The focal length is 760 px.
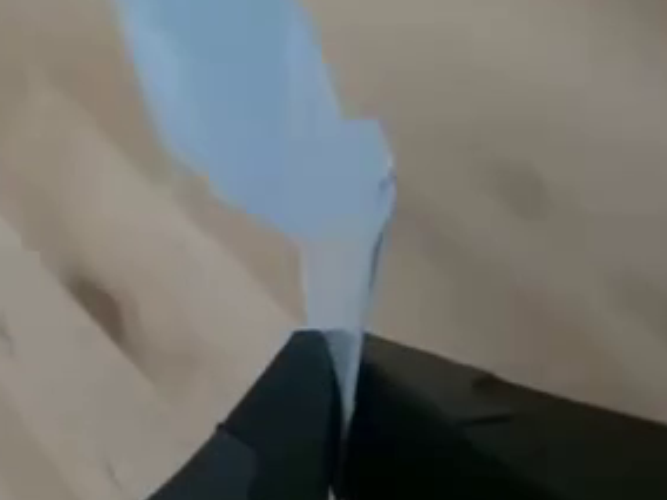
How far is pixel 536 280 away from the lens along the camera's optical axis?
0.588ft

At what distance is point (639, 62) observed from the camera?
174mm

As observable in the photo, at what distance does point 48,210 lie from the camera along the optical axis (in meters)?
0.240

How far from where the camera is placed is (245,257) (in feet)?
0.688

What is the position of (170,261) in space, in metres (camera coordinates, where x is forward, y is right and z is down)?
(0.219, -0.048, 0.003)

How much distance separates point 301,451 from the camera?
71mm

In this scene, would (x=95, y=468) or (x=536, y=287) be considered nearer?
(x=536, y=287)

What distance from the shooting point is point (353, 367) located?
0.305 ft

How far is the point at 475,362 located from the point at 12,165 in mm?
165

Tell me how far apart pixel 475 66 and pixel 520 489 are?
0.140m

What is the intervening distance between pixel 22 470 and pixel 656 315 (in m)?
0.190

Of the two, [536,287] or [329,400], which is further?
[536,287]

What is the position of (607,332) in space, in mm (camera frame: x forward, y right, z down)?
(173, 59, 18)

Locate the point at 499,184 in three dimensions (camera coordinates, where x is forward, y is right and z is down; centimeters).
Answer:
(18.4, 3.8, -1.6)

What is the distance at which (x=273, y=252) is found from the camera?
8.11 inches

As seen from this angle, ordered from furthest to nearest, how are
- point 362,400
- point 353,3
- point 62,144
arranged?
point 62,144 > point 353,3 > point 362,400

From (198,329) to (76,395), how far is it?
0.050m

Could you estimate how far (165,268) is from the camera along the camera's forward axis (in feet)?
0.721

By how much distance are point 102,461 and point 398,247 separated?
112 mm

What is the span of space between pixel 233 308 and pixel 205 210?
0.030 metres

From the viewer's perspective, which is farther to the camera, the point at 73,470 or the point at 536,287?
the point at 73,470

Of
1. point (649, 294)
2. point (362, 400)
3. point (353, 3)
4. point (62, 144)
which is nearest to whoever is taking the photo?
point (362, 400)

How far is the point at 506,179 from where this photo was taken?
18.3cm
